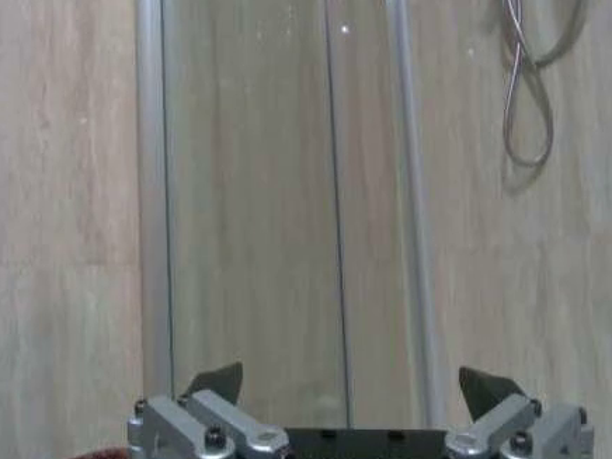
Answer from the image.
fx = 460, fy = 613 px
depth of the point at (608,407) - 40 in
depth reading for the point at (392,134) - 20 in
lens-to-point at (465,216) distance - 50 in
nearer the camera, the point at (91,2) or the point at (382,236) - the point at (382,236)
the point at (61,451) / the point at (602,250) distance - 45 in
the point at (602,250) z distance from camera - 42 in
the point at (91,2) / the point at (608,407) distance - 49 in
